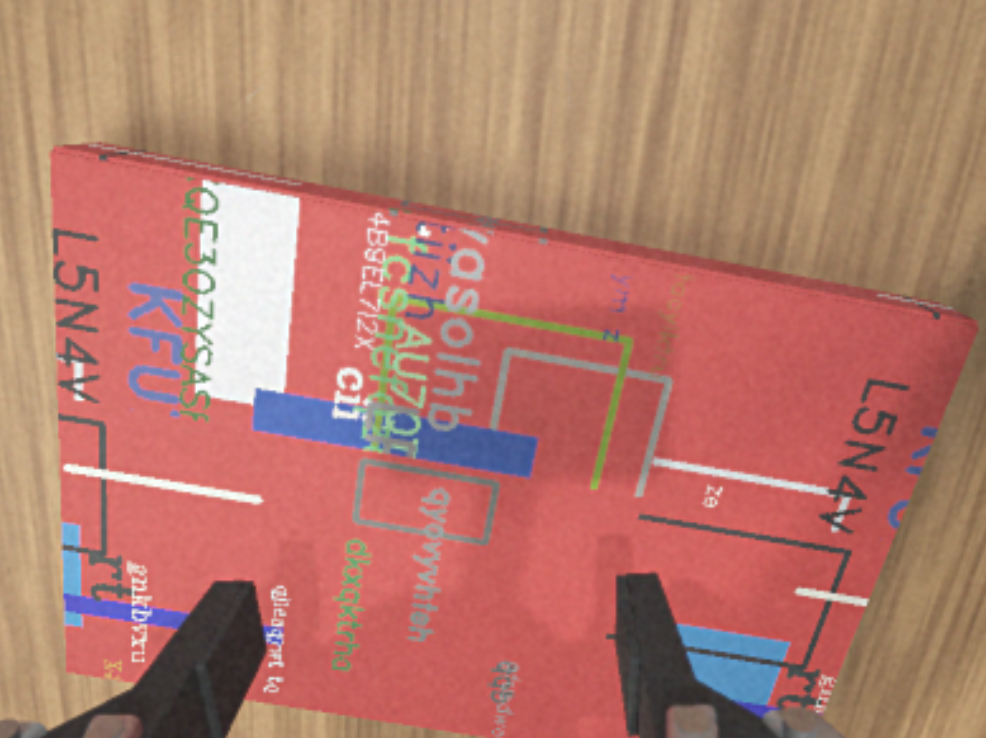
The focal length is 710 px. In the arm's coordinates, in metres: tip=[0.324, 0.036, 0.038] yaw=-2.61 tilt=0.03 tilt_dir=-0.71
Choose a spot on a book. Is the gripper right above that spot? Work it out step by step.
Book: pixel (467, 447)
Spot straight below the gripper: (460, 508)
Offset right in the image ≈ 0.003 m
Offset up in the image ≈ 0.017 m
Image right, in the arm's axes = (cos(yaw), sin(yaw)) = (cos(-2.61), sin(-2.61)) = (-0.862, -0.507)
Image up, in the arm's axes = (-sin(yaw), cos(yaw)) = (0.507, -0.862)
Move = offset right · image right + offset up · image up = 0.003 · (-0.862, -0.507) + 0.017 · (0.507, -0.862) = (0.006, -0.016) m
Target = tip + move = (0.324, 0.036) + (0.006, -0.016) = (0.330, 0.020) m
Distance to move = √(0.006² + (-0.016)²) = 0.017 m
Lined up (within 0.02 m)? 0.017 < 0.02, so yes
